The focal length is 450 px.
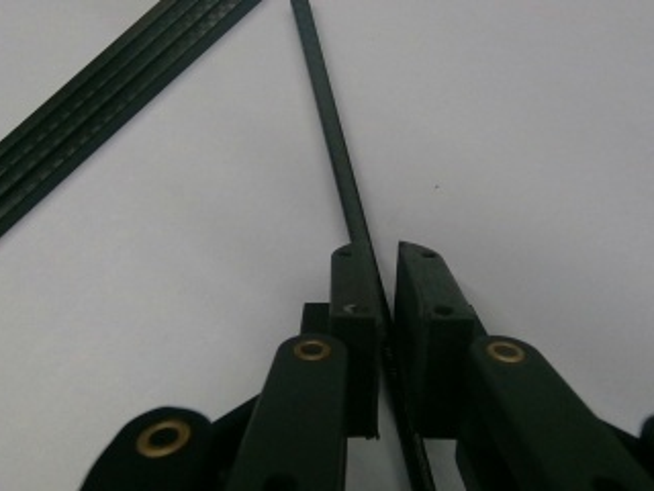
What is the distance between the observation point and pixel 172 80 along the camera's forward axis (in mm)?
147

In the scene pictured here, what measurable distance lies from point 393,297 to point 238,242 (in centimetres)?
5.0

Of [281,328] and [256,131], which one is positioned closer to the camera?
[281,328]

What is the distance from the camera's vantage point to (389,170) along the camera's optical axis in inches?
5.12

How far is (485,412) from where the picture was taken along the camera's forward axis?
0.061m

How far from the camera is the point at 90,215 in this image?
13.0 centimetres

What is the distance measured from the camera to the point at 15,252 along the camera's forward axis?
127 mm

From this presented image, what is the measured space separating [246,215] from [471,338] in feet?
0.248

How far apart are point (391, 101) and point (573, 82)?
0.059m

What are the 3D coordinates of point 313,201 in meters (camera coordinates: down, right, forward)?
(-0.013, -0.004, 0.127)

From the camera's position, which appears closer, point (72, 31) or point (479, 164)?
point (479, 164)

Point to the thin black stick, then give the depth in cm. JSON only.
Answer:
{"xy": [336, 144], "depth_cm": 13.4}

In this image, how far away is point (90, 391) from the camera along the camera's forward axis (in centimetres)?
11.1

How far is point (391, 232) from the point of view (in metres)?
0.123

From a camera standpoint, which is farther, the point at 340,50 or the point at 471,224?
the point at 340,50

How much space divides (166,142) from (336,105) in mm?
54

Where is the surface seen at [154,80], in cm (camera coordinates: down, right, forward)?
(-5.3, -5.5, 14.3)

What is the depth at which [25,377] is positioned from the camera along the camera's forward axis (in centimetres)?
11.3
